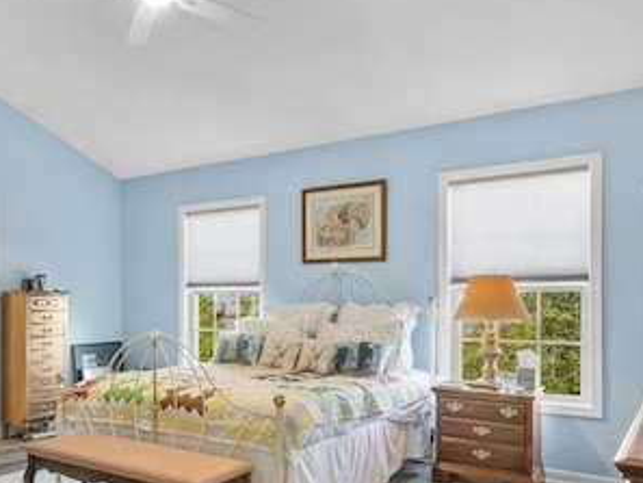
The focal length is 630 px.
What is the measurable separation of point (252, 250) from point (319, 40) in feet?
7.75

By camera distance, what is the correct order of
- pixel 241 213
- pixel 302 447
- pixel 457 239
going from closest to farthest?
1. pixel 302 447
2. pixel 457 239
3. pixel 241 213

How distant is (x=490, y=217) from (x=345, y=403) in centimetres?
213

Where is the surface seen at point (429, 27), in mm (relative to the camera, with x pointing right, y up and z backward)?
(623, 1311, -4297)

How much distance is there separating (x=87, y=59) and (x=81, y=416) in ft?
9.34

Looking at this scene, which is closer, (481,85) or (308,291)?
(481,85)

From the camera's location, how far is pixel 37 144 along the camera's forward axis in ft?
19.7

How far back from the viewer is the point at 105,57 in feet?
16.1

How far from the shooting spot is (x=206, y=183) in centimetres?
647

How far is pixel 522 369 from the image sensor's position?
15.5ft

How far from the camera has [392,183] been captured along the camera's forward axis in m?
5.56

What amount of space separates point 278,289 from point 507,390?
2262 mm

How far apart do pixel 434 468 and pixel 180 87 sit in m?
3.55

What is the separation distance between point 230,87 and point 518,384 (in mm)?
3107

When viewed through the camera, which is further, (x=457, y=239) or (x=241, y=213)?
(x=241, y=213)

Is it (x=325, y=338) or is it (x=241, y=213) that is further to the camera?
(x=241, y=213)

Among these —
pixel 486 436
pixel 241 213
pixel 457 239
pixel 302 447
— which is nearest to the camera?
pixel 302 447

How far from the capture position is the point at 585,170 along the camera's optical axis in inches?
193

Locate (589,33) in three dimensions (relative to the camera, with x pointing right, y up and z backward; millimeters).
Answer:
(1538, 1208, -4305)

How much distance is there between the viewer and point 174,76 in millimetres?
5067

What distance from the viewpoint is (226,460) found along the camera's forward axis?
10.1ft

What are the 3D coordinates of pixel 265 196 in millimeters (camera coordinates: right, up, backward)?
(-575, 422, -6142)

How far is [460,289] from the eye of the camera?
525cm
